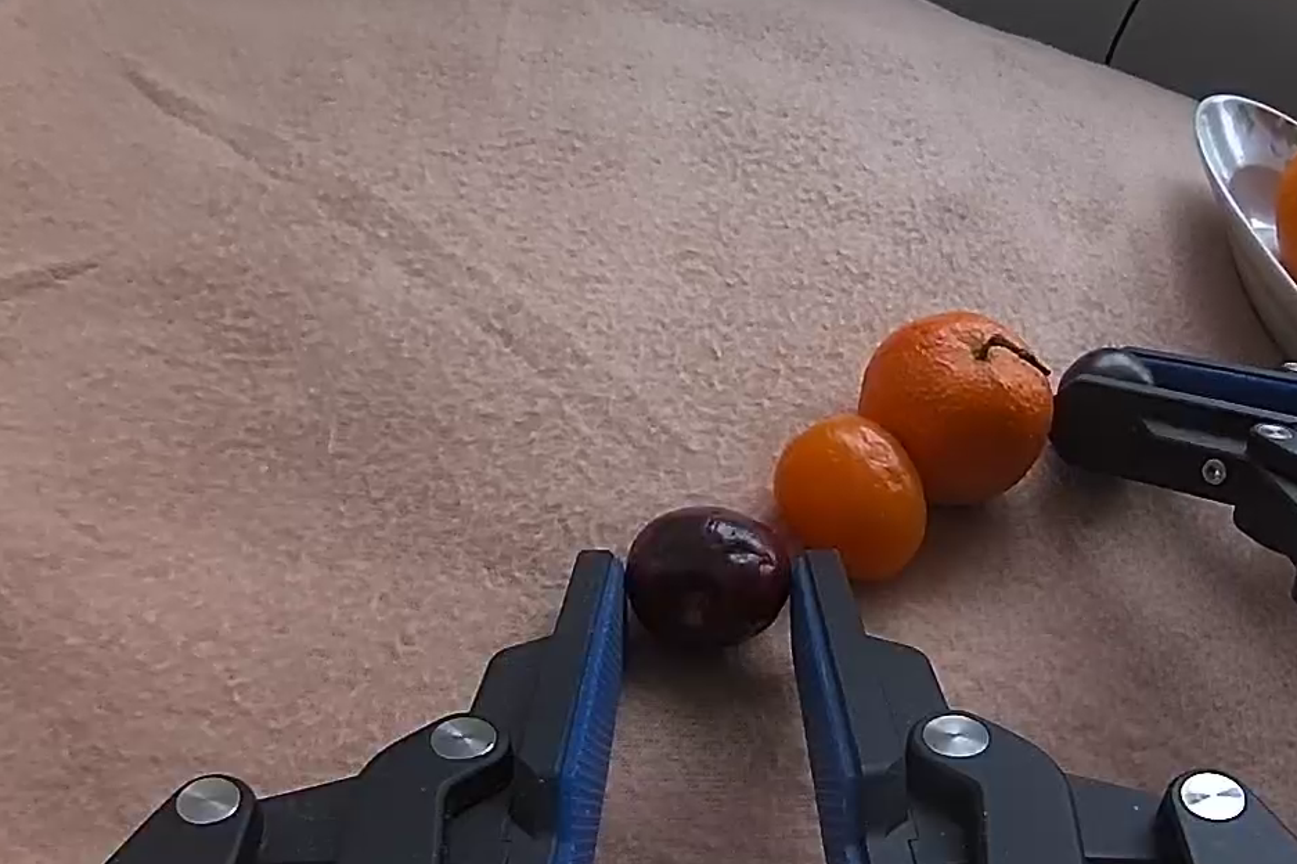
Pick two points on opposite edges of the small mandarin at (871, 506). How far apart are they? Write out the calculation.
Physical span ≈ 2.9 cm
Opposite edges: (784, 447), (923, 541)
Span in pixels = √((923 − 784)² + (541 − 447)²) = 168 px
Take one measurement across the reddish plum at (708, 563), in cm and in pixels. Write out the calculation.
Physical span ≈ 2.1 cm
Opposite edges: (696, 649), (717, 507)
Span in pixels = √((717 − 696)² + (649 − 507)²) = 144 px
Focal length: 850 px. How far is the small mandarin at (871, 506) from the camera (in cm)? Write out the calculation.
Distance = focal length × physical span / span in pixels = 850 × 2.9 / 168 = 14.7 cm
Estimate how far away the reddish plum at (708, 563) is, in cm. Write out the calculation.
Distance = focal length × physical span / span in pixels = 850 × 2.1 / 144 = 12.4 cm
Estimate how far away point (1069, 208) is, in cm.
24.0
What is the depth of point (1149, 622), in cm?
15.1
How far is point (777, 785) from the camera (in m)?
0.114
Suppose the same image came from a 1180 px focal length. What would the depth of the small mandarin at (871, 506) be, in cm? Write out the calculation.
Distance = focal length × physical span / span in pixels = 1180 × 2.9 / 168 = 20.4 cm
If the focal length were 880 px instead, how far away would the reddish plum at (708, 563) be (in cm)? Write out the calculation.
Distance = focal length × physical span / span in pixels = 880 × 2.1 / 144 = 12.8 cm
